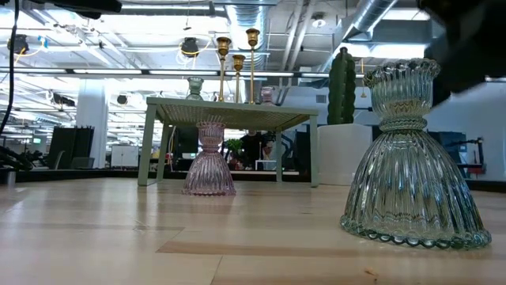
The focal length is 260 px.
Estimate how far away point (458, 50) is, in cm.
20.7
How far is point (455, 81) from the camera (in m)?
0.209
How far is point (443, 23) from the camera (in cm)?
26.6
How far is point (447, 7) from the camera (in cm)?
25.5
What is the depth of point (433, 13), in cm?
26.5
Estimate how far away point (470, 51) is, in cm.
20.8
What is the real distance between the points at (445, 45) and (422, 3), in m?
0.060
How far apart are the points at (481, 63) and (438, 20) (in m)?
0.088
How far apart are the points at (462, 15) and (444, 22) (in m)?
0.015
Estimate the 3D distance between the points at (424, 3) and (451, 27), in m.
0.038
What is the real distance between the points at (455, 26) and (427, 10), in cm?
3.2
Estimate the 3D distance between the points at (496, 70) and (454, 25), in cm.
8.3
